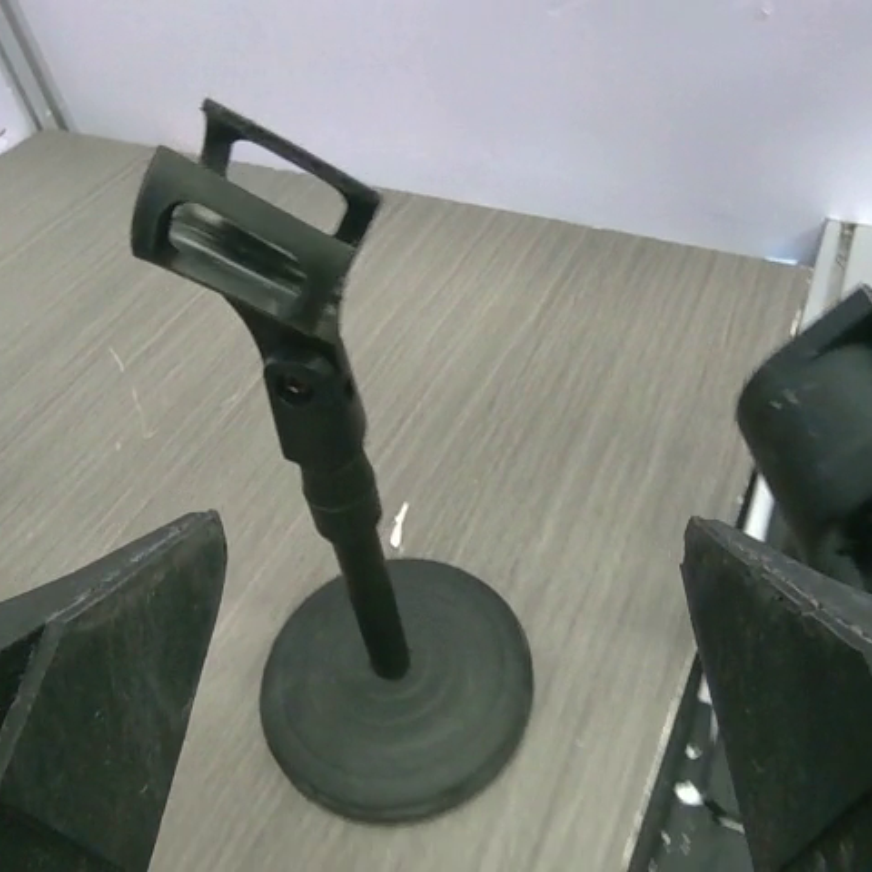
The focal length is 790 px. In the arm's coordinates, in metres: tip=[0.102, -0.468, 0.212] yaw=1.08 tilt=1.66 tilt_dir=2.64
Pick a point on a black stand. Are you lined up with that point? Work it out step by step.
Black stand: at (395, 700)
Spot straight below the gripper: (502, 865)
Error right in the image ≈ -0.040 m
Error up in the image ≈ 0.056 m
Image right, in the arm's axes = (cos(yaw), sin(yaw)) = (cos(1.08), sin(1.08)) = (0.471, 0.882)
Image up, in the arm's axes = (-sin(yaw), cos(yaw)) = (-0.882, 0.471)
Move = error right × image right + error up × image up = -0.040 × (0.471, 0.882) + 0.056 × (-0.882, 0.471) = (-0.068, -0.009) m
Target = tip + move = (0.102, -0.468) + (-0.068, -0.009) = (0.034, -0.477) m
Distance to move = √((-0.068)² + (-0.009)²) = 0.069 m
Lined up (within 0.02 m)? 0.069 ≥ 0.02, so no
